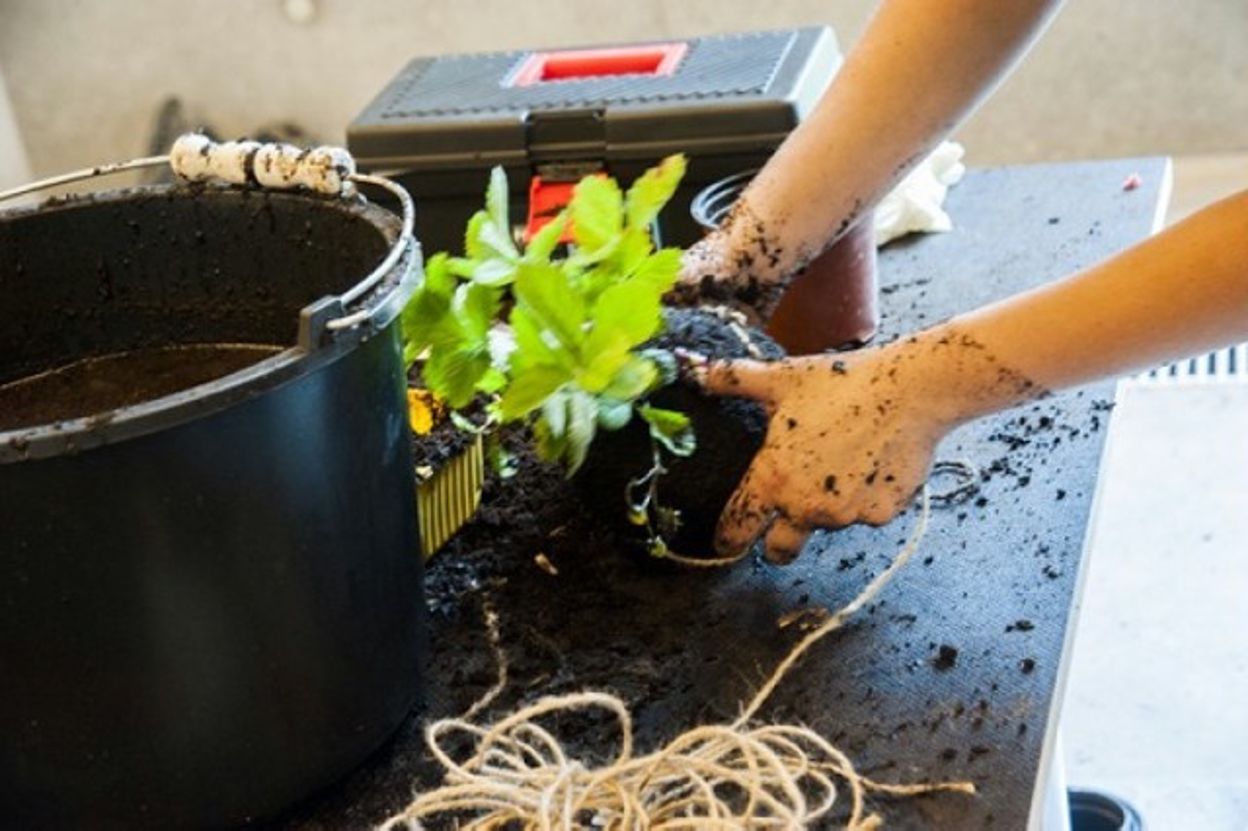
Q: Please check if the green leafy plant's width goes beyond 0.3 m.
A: No.
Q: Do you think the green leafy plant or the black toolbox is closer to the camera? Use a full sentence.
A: Of the green leafy plant and the black toolbox, nearest the camera position is the green leafy plant.
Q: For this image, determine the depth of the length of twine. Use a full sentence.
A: The estimated depth of the length of twine from the camera is 1.29 m.
